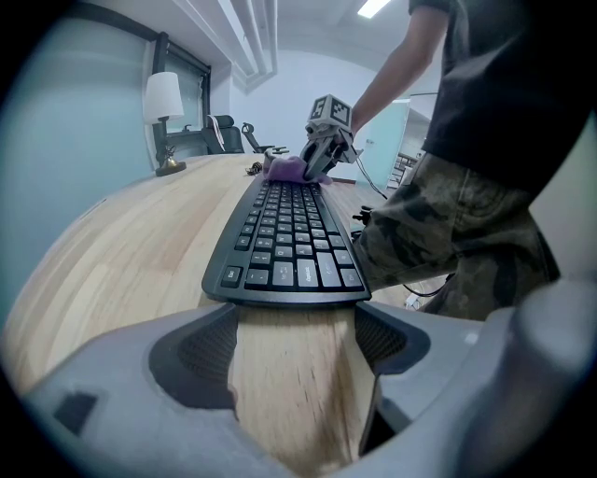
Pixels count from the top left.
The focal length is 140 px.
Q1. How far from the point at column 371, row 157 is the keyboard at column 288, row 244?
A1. 339.5 cm

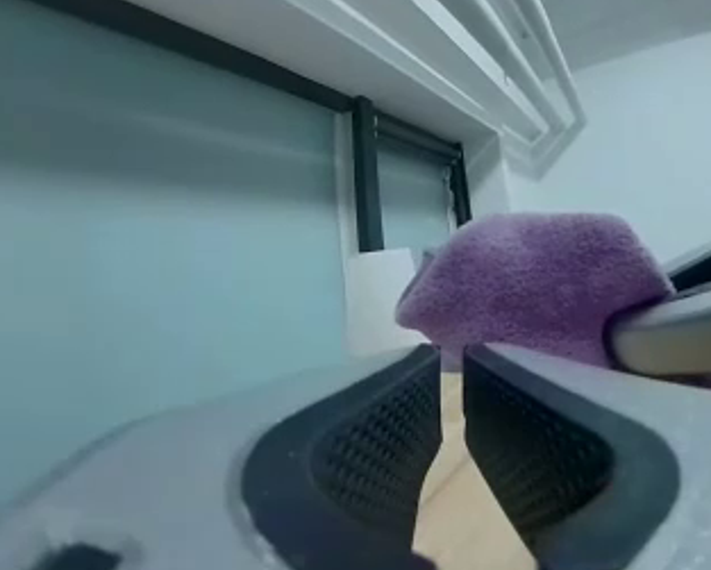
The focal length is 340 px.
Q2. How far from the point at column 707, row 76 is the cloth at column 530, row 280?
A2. 316.6 cm

